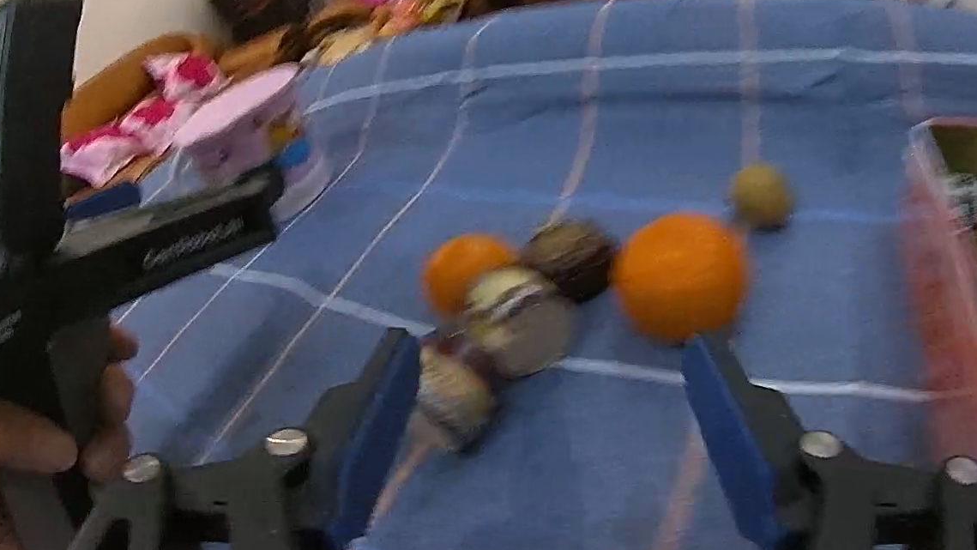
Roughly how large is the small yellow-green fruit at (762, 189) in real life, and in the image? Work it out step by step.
Physical size ≈ 2.9 cm
Endpoints: (762, 162), (762, 231)
Apparent size = 231 − 162 = 69 px
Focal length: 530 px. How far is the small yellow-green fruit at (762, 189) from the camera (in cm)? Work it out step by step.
Depth = focal length × physical size / apparent size = 530 × 2.9 / 69 = 22.3 cm
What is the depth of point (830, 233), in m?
0.201
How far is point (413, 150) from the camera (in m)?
0.338
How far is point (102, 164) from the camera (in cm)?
159.9
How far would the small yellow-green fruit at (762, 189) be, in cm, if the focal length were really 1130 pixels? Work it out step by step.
Depth = focal length × physical size / apparent size = 1130 × 2.9 / 69 = 47.5 cm
